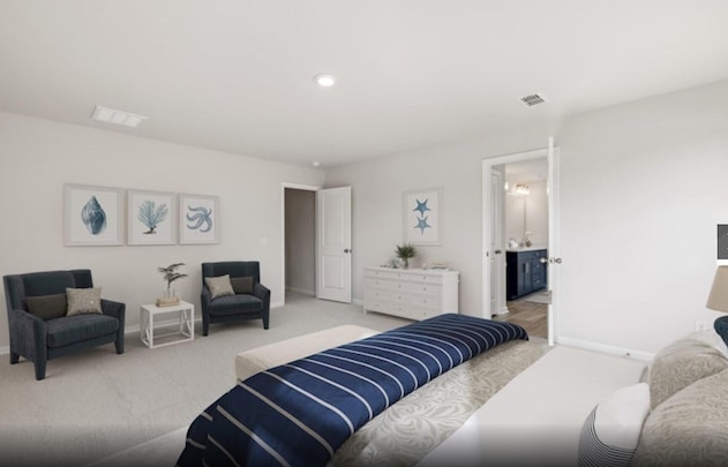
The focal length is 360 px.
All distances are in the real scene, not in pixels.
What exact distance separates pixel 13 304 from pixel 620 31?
210 inches

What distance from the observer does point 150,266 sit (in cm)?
469

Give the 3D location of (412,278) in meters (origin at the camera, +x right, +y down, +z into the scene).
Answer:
(0.67, 0.62, 4.96)

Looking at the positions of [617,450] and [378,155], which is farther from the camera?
[378,155]

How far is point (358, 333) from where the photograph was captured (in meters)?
2.59

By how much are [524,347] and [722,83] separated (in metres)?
3.04

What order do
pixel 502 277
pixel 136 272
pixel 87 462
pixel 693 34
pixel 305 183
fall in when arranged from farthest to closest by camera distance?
pixel 305 183 > pixel 502 277 > pixel 136 272 > pixel 693 34 > pixel 87 462

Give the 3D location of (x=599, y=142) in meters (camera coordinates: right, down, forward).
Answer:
(2.43, -0.94, 3.72)

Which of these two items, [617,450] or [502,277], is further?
[502,277]

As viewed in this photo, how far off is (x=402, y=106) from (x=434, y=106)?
325 millimetres

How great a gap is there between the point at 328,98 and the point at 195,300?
11.5 ft

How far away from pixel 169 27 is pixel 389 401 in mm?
2485

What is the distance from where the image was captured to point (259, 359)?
2215 millimetres

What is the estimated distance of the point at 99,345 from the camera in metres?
3.35

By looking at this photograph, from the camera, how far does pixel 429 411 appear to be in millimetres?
1362

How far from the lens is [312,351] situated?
2266mm

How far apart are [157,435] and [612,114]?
15.4 ft

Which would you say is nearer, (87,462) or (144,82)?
(87,462)

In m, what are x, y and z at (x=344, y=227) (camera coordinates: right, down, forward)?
(-0.35, -0.10, 6.39)

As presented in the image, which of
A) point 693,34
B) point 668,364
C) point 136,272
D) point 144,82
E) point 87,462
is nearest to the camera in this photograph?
point 668,364

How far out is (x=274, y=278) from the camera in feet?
19.9

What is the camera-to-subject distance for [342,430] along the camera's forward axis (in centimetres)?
118

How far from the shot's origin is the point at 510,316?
5.24m
